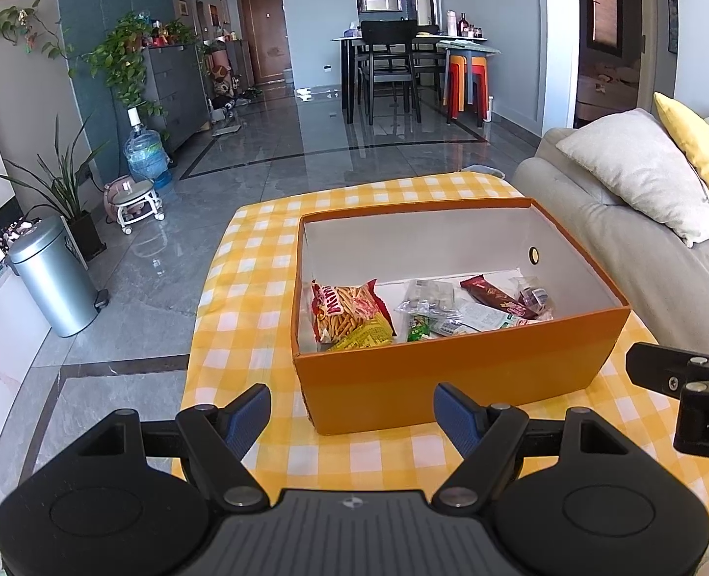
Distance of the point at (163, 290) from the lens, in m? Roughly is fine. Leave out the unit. 1.22
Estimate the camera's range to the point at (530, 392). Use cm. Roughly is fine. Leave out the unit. 31
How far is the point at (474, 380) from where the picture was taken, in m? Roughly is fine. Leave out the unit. 0.28
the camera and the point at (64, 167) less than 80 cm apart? Nope
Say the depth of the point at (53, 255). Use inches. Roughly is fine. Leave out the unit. 36
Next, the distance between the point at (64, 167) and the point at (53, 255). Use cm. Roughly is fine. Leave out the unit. 64
